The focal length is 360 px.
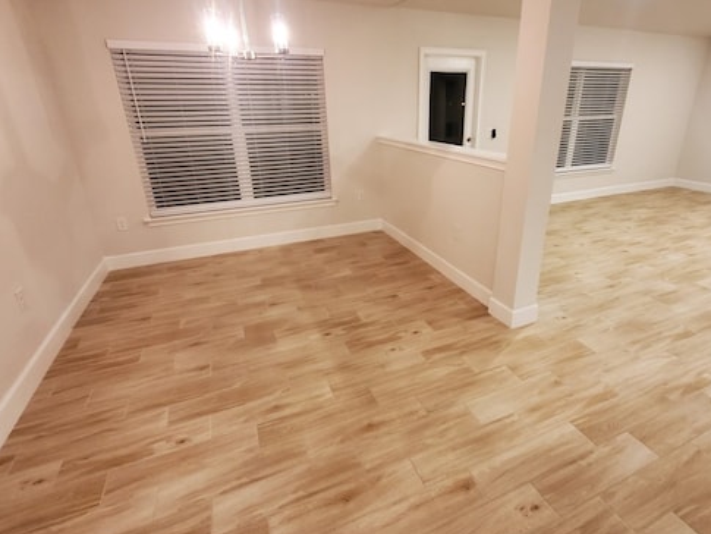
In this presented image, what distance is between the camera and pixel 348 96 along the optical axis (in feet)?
12.5

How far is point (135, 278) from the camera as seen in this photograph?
3.55 m

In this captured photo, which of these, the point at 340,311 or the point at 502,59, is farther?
the point at 502,59

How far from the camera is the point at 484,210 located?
255 centimetres

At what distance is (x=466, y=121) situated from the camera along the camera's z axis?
14.8 ft

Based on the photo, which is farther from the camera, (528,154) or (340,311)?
(340,311)

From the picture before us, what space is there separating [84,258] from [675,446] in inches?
161

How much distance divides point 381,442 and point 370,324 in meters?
0.97

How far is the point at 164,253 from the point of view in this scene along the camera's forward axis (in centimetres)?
383

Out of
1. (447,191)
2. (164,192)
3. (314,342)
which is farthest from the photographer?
(164,192)

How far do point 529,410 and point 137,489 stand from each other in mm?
1785

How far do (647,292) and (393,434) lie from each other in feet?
8.08

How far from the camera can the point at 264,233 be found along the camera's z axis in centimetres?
409

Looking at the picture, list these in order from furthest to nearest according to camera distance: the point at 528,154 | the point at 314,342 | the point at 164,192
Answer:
the point at 164,192
the point at 314,342
the point at 528,154

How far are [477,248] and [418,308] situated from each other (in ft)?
2.12

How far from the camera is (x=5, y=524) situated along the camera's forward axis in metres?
1.55

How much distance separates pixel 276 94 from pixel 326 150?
728 millimetres

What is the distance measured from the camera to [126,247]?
3.72 metres

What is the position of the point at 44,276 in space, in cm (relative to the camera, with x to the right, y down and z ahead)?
(-197, 5, 254)

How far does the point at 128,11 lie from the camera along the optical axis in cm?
304

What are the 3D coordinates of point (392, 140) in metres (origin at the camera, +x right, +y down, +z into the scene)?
(0.41, -1.36, 3.79)

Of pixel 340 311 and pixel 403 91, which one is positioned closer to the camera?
pixel 340 311

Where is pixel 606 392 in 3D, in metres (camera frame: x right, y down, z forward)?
(1.35, 0.67, 1.87)
